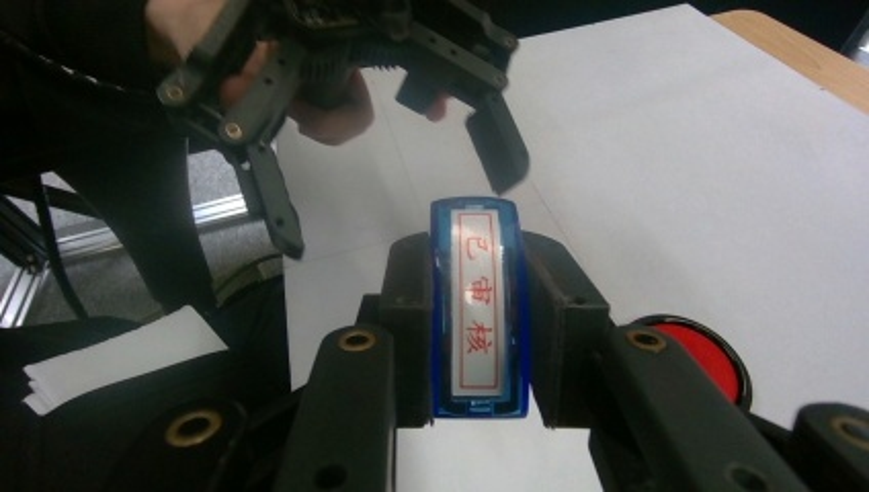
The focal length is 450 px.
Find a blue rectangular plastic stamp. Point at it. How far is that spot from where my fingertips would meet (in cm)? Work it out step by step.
Where the fingertips would meet: at (468, 271), depth: about 11.2 cm
Blue rectangular plastic stamp: at (480, 296), depth: about 9.0 cm
Ahead = object depth - fingertip depth = 9.0 - 11.2 = -2.2 cm
Right of the fingertips: about 0.1 cm
Down from the fingertips: about 0.4 cm
Distance = sqrt(ahead^2 + right^2 + down^2) = sqrt((-2.2)^2 + 0.1^2 + 0.4^2) = 2.2 cm
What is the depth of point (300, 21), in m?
0.165
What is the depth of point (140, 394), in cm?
26.6
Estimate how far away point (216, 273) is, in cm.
125.9
